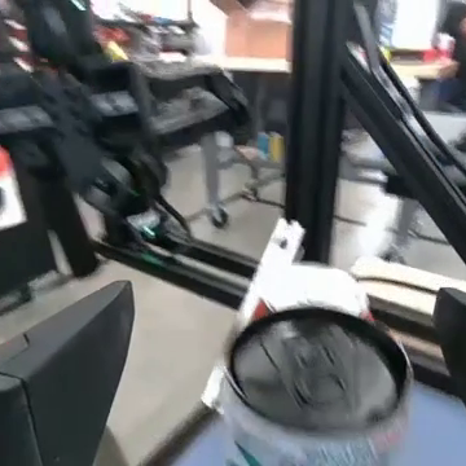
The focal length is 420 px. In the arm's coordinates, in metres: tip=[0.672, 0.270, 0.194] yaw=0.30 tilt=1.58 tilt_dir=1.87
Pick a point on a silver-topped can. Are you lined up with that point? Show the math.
Silver-topped can: pixel (316, 373)
Spot straight below the gripper: (286, 383)
Offset right in the image ≈ 0.010 m
Offset up in the image ≈ 0.004 m
Image right, in the arm's axes = (cos(yaw), sin(yaw)) = (cos(0.30), sin(0.30)) = (0.955, 0.296)
Image up, in the arm's axes = (-sin(yaw), cos(yaw)) = (-0.296, 0.955)
Move = offset right × image right + offset up × image up = 0.010 × (0.955, 0.296) + 0.004 × (-0.296, 0.955) = (0.008, 0.007) m
Goal = tip + move = (0.672, 0.270) + (0.008, 0.007) = (0.680, 0.277) m
Length of the move = √(0.008² + 0.007²) = 0.011 m
Lined up (within 0.02 m)? 0.011 < 0.02, so yes
